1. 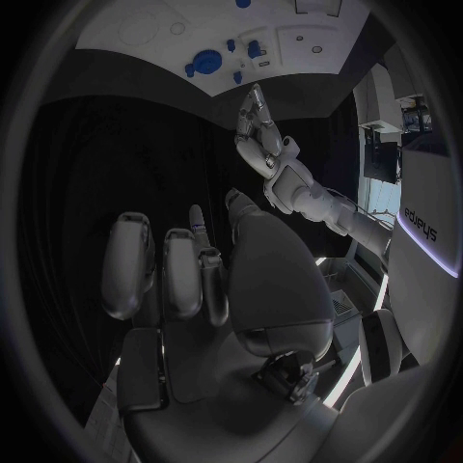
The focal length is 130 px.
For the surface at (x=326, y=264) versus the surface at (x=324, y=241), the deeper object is the surface at (x=326, y=264).
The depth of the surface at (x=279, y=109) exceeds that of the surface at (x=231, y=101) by 77 mm.
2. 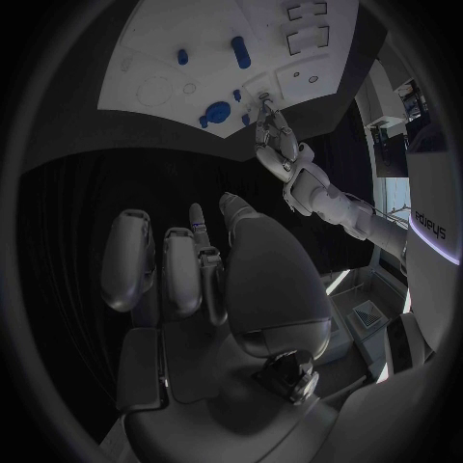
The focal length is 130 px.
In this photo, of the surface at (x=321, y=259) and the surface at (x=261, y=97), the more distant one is the surface at (x=321, y=259).
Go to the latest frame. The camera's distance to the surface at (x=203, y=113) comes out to 256 mm.
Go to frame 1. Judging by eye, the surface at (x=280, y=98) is 363 mm from the camera.
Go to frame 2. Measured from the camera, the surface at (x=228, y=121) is 319 mm away.
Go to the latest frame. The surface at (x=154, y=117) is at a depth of 210 mm.
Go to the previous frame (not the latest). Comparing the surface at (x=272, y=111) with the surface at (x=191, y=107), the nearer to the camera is the surface at (x=191, y=107).
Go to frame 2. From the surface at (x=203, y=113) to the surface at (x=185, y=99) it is 70 mm.
